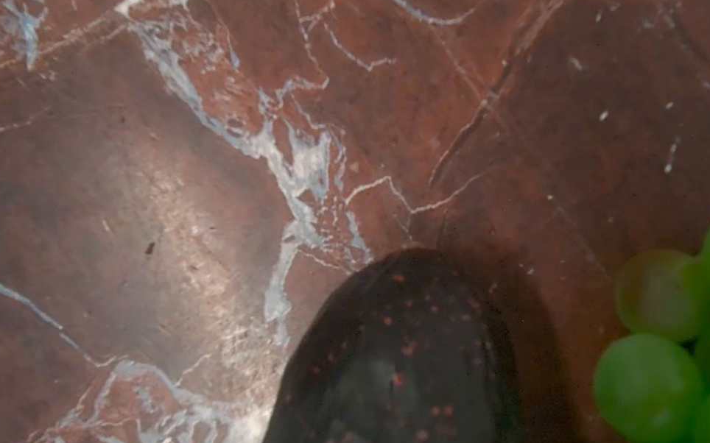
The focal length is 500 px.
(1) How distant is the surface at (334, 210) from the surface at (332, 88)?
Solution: About 2.8 cm.
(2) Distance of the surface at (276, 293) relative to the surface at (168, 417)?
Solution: My estimate is 4.0 cm.
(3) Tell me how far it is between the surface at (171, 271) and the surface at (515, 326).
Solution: Around 8.7 cm, point to point.
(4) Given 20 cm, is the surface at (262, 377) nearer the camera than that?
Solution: Yes.
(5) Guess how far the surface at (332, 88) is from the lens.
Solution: About 12.6 cm from the camera.
